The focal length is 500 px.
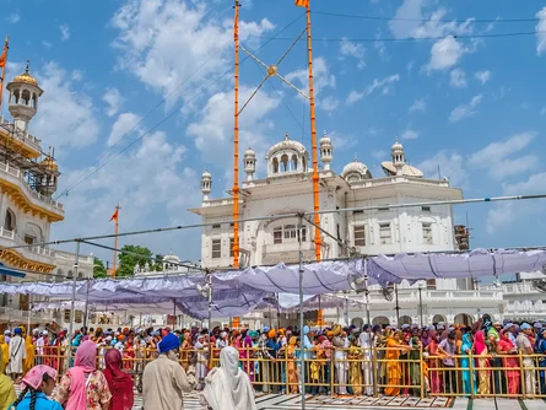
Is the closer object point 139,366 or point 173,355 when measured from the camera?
point 173,355

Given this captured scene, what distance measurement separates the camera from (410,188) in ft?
111

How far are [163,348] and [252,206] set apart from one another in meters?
31.6

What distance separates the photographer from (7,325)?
2446 cm

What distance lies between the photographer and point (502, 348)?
10685 mm

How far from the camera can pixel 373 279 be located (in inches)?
445

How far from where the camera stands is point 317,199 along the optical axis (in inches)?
1043

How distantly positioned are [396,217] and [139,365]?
78.2ft

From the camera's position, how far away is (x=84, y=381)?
13.5ft

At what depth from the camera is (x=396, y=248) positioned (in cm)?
3325

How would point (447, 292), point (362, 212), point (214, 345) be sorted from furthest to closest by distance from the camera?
1. point (362, 212)
2. point (447, 292)
3. point (214, 345)

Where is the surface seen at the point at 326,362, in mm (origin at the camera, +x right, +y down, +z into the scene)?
(1282, 3738, 11739)

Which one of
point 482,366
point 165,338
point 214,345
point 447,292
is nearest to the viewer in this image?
point 165,338

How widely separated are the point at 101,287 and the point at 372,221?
23507mm

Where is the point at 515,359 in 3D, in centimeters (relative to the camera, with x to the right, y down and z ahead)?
(515, 326, 1037)

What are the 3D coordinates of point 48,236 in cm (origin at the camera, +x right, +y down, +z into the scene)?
(-1473, 208, 3349)

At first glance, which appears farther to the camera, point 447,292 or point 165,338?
point 447,292

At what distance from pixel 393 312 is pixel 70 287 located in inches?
818

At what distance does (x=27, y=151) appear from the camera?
3206 cm

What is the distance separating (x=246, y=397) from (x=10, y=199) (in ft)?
90.7

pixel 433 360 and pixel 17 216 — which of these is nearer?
pixel 433 360

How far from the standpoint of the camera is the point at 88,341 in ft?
14.2

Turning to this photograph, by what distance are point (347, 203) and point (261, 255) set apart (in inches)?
285
